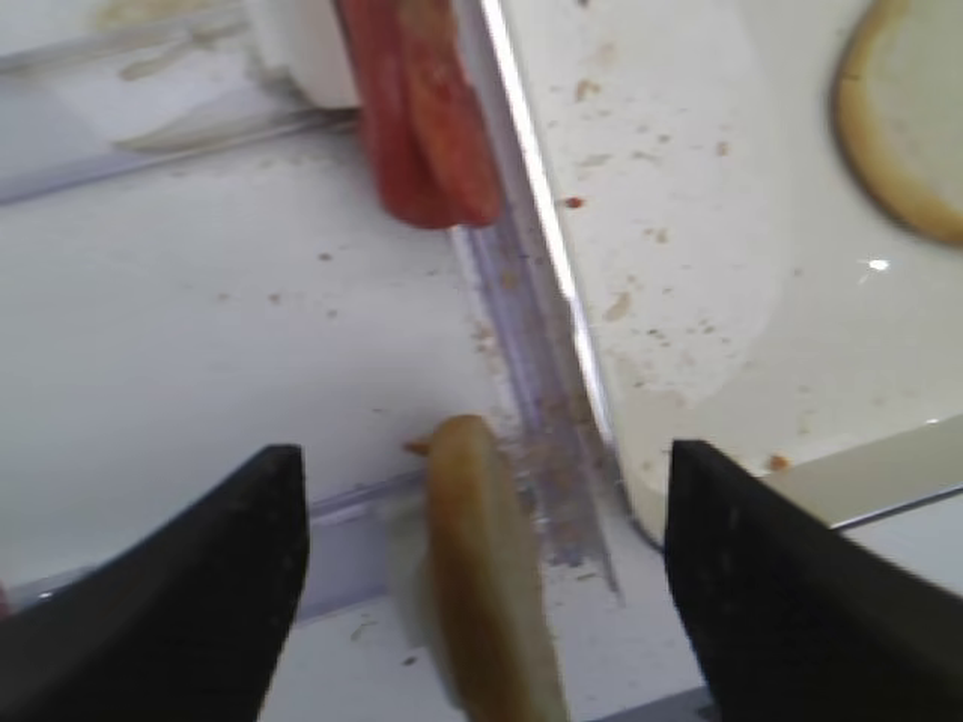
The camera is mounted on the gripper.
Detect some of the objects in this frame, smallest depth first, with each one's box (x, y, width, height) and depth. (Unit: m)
- red sausage: [397, 0, 106, 226], 0.139 m
- red sausage: [339, 0, 120, 229], 0.161 m
- white tray: [0, 5, 614, 582], 0.202 m
- white tray: [509, 0, 454, 535], 0.223 m
- clear plastic strip: [6, 474, 417, 149], 0.224 m

